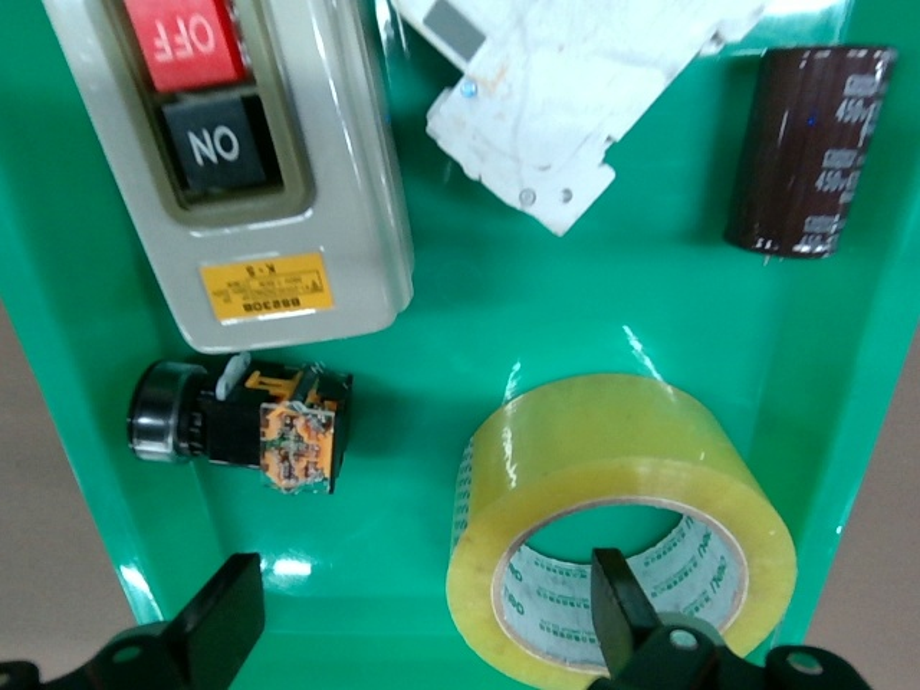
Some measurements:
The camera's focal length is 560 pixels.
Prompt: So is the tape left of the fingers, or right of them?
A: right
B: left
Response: A: right

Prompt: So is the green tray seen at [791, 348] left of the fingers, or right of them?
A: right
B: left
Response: A: right

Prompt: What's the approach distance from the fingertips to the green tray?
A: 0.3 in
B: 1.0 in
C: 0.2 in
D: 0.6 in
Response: B: 1.0 in

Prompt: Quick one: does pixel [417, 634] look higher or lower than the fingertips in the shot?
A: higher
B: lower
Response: B: lower

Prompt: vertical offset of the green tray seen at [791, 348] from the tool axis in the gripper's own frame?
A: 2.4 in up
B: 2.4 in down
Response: A: 2.4 in up

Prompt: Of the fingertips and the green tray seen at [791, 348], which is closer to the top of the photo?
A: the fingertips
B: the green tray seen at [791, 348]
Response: B: the green tray seen at [791, 348]

